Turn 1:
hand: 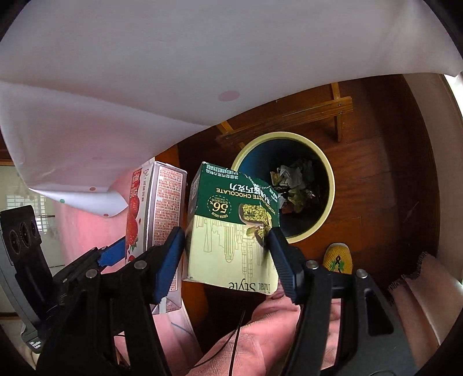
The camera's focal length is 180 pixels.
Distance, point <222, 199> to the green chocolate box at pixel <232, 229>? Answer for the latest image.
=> approx. 0.022 meters
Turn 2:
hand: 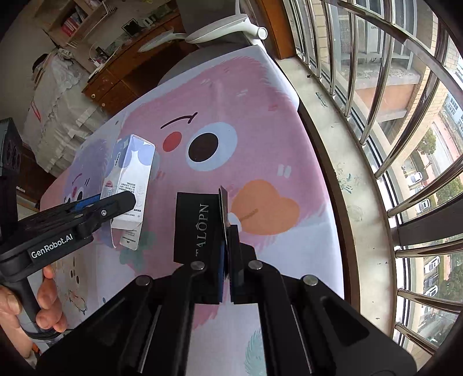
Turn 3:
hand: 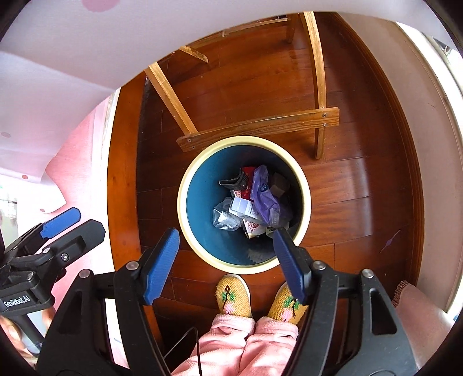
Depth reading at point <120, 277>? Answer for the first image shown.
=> approx. 0.062 meters
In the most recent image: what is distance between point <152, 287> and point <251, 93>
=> approx. 0.692 meters
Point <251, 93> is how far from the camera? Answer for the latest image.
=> approx. 0.624 meters
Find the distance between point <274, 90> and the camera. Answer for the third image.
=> approx. 0.597 meters
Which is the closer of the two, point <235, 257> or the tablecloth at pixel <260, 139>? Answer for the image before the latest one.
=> point <235, 257>
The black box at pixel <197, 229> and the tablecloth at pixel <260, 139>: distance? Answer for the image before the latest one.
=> approx. 0.126 meters
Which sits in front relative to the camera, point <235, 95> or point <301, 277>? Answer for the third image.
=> point <301, 277>
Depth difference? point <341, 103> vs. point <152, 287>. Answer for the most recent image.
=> approx. 0.441 meters
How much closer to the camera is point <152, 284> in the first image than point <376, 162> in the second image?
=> 0.367 meters
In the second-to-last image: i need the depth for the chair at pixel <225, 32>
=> approx. 0.470 meters
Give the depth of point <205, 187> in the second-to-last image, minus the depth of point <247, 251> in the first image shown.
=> 0.095 meters
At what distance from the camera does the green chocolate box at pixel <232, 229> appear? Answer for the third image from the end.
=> approx. 0.115 meters
